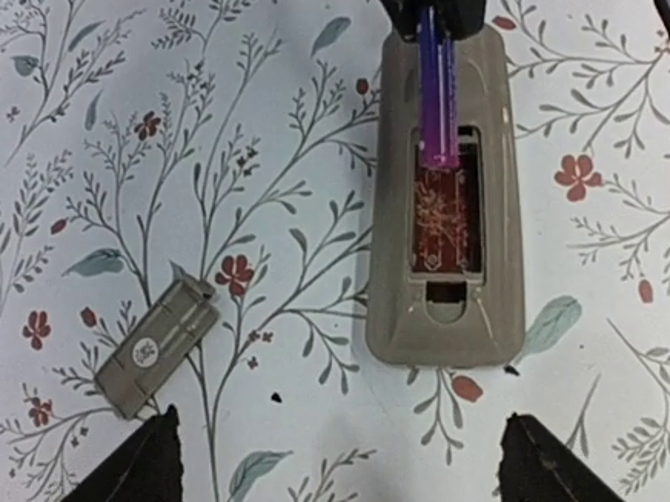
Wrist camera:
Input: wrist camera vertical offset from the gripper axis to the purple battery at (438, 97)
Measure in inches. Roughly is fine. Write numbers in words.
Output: two inches up
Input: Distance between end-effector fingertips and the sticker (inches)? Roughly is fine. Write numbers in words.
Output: four inches
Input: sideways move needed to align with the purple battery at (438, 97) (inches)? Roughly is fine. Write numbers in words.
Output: one inch right
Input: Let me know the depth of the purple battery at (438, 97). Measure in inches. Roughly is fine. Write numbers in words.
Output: five inches
